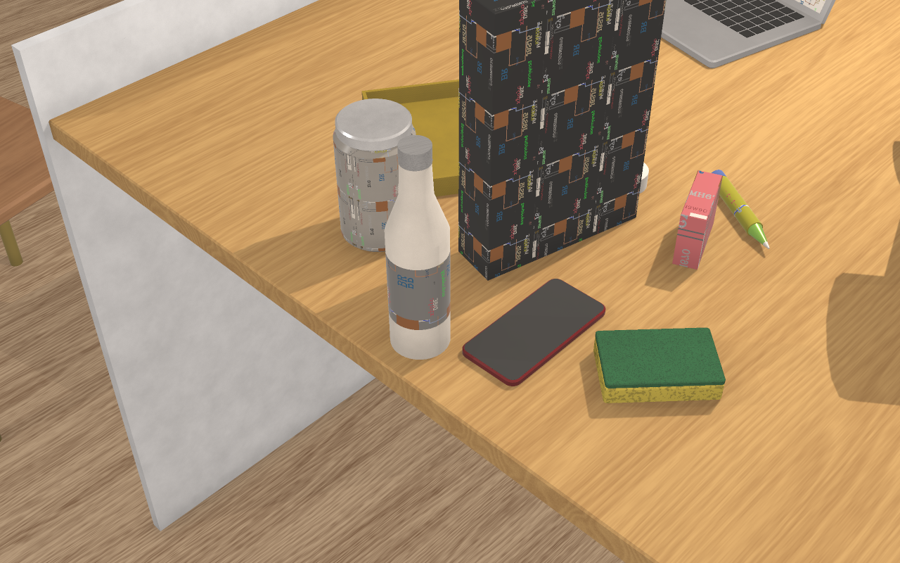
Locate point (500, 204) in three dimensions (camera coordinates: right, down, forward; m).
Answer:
(0.050, -0.077, 1.101)

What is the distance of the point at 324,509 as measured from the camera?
198.7cm

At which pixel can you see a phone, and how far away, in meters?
(533, 331), 1.090 meters

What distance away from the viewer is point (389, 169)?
44.10 inches

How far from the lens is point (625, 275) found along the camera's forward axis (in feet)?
3.83

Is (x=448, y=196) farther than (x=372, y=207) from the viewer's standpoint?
Yes

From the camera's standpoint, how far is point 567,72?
1.05 m

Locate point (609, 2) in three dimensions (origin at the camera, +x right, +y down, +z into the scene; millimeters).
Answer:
(148, -259, 1023)

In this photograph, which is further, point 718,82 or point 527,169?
point 718,82

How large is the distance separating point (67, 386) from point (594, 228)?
1395 mm

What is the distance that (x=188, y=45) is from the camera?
58.97 inches

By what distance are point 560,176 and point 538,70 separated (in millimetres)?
139

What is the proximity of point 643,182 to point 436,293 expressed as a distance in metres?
0.36

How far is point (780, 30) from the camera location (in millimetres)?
1538

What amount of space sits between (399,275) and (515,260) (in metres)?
0.20

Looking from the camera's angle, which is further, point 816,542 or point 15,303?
point 15,303

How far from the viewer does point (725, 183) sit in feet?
4.13

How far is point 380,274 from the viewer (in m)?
1.17

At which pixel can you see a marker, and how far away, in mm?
(741, 210), 1222 mm
